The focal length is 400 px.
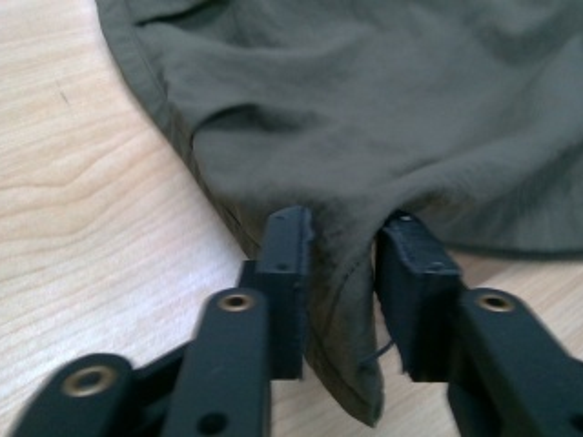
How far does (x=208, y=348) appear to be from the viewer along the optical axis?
0.204ft

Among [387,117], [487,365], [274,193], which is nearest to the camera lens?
[487,365]

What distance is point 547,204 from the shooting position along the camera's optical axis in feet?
0.591

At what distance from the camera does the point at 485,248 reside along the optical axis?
0.172 metres

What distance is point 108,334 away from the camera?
15.1 centimetres

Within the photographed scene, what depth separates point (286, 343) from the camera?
0.259ft

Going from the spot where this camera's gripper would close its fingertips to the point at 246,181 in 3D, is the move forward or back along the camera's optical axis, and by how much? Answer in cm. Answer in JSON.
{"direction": "forward", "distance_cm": 4.7}

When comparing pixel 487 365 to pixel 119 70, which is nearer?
pixel 487 365

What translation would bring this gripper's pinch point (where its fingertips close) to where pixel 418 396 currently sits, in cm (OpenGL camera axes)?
(3.3, -5.8, -3.1)

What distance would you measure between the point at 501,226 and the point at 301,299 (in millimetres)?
134

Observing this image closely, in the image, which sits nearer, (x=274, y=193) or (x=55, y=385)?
(x=55, y=385)

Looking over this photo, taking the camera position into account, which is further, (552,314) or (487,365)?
(552,314)

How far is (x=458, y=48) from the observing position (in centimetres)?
22.9

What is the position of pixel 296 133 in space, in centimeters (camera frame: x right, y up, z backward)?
(0.2, 3.9, -18.1)

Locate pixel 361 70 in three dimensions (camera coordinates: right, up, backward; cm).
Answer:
(3.8, 8.0, -21.1)

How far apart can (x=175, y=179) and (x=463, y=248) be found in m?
0.133

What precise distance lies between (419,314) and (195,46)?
7.17 inches

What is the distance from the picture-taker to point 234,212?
0.530 feet

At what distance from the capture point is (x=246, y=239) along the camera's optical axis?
16.3 centimetres

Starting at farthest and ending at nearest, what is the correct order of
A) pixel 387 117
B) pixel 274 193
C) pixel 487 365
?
pixel 387 117, pixel 274 193, pixel 487 365

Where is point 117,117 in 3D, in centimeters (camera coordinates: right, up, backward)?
(-8.5, 5.0, -19.7)

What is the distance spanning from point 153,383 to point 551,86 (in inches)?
8.97

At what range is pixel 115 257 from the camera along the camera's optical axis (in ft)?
0.540

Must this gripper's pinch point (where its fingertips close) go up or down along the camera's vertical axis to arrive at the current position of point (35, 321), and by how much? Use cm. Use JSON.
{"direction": "down", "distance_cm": 3.1}

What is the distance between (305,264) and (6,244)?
0.146m

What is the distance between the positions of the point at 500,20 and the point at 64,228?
0.262 m

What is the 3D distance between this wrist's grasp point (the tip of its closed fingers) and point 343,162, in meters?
0.063
